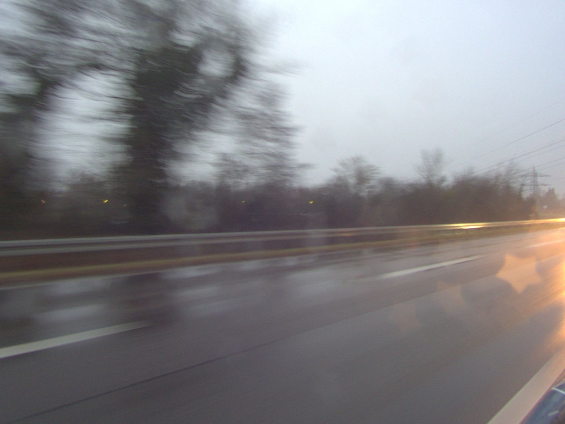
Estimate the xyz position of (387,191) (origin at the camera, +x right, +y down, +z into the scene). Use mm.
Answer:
(11250, -2135, 39863)

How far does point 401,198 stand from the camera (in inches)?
1581

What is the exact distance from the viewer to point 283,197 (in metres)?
37.2

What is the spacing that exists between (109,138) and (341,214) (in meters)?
25.1

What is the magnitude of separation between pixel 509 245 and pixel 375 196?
78.7 ft

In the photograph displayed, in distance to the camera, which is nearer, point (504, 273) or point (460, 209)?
point (504, 273)

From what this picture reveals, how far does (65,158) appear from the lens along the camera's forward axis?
2044cm

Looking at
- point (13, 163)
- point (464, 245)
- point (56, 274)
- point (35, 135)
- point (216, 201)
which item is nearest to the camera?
point (56, 274)

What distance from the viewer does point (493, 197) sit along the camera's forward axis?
4469cm

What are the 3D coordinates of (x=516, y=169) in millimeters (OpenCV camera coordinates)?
(32616, -5698, 52162)

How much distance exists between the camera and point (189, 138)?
22161 millimetres

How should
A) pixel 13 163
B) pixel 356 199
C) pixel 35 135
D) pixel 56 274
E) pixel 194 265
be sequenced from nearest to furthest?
pixel 56 274 → pixel 194 265 → pixel 13 163 → pixel 35 135 → pixel 356 199

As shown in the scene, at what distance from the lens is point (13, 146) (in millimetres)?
17585

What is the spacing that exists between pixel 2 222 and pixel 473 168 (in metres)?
44.0

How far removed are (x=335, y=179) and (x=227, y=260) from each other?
115 ft

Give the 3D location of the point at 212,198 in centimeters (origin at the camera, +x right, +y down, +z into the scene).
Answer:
(-686, -125, 3537)

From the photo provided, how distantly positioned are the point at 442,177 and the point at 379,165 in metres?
7.28

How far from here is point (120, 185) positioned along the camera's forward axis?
17790 mm

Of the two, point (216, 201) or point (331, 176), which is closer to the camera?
point (216, 201)

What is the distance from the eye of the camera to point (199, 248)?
56.8ft

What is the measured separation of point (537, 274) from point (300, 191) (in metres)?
30.8

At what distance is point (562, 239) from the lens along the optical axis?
19169 mm

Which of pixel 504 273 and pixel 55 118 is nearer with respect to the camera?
pixel 504 273
